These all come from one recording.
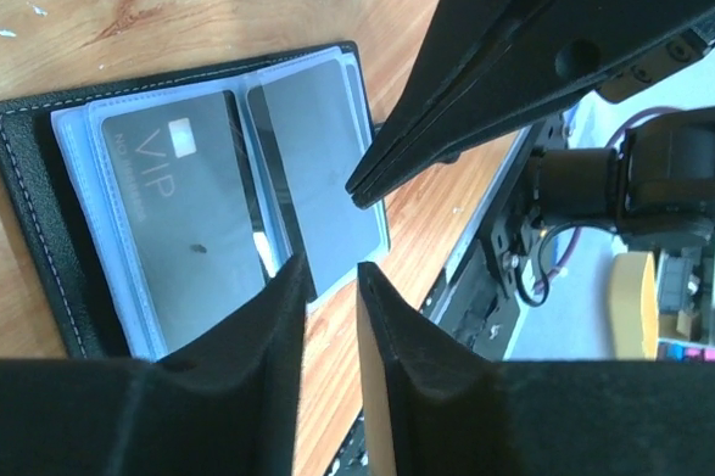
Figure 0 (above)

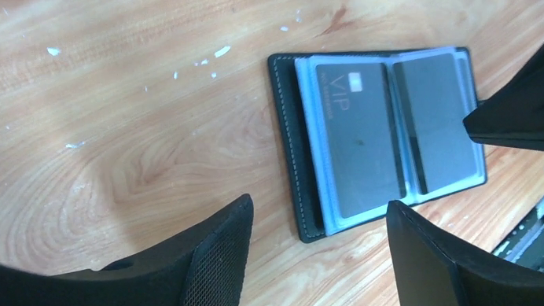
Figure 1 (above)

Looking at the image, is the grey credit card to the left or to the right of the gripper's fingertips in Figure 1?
right
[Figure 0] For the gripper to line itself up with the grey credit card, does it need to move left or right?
left
